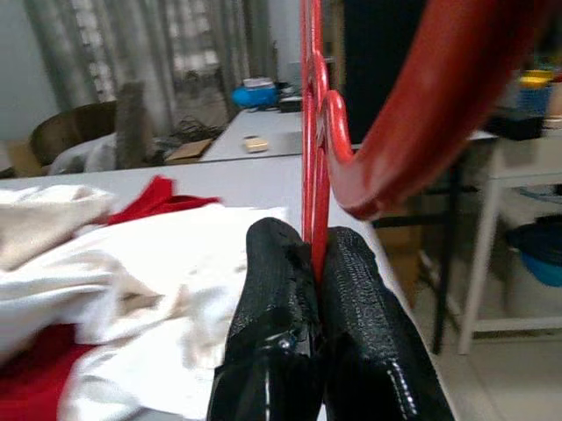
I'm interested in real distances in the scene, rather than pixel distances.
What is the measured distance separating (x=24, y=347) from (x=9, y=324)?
0.042 metres

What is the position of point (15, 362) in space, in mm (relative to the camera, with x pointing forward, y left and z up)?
(276, 208, -121)

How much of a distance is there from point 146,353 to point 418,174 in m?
0.284

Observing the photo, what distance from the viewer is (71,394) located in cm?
25.2

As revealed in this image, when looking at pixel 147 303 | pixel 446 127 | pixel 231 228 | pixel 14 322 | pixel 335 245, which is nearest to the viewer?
pixel 446 127

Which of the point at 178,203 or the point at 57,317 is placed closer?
the point at 57,317

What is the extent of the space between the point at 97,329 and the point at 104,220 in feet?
0.672

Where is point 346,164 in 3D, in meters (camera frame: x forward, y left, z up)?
(0.069, -0.012, 0.008)

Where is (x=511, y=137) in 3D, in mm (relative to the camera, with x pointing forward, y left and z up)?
(812, -523, 160)

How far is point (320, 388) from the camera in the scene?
60 mm

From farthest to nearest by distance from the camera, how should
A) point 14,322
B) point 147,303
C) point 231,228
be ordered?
point 231,228, point 147,303, point 14,322

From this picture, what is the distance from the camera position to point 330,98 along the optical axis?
0.272 ft

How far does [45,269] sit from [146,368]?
109 mm

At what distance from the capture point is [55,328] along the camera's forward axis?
0.297 meters

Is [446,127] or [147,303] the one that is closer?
[446,127]

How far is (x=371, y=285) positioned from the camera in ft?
0.224

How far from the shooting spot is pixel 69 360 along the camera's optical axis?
0.284 m

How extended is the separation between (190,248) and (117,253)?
0.241ft

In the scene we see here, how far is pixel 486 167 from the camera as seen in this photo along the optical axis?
2.965 ft

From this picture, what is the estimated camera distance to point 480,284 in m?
1.054

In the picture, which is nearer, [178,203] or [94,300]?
[94,300]

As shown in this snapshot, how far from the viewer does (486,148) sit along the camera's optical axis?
892mm
